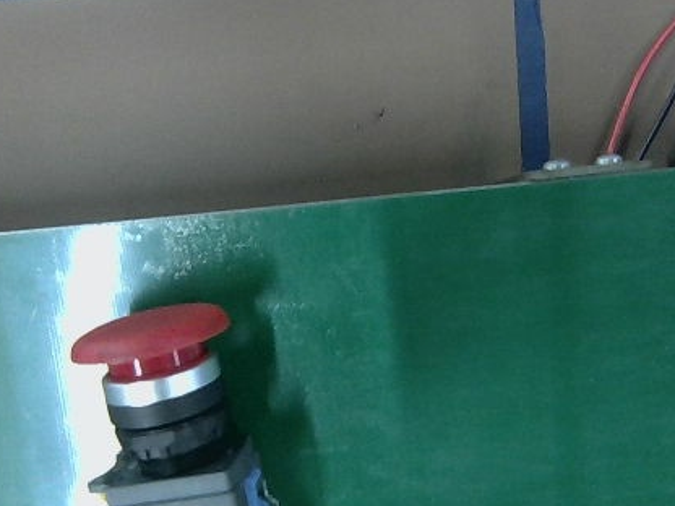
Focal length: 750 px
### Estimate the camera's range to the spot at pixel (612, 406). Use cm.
Looks like 20.1 cm.

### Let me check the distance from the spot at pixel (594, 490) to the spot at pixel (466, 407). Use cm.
roughly 4.3 cm

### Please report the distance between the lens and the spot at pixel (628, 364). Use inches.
Maybe 7.9 in.

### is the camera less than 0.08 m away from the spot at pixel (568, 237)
No.

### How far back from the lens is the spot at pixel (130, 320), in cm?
Around 20.3 cm.

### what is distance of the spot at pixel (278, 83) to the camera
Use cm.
Close to 27.8 cm.

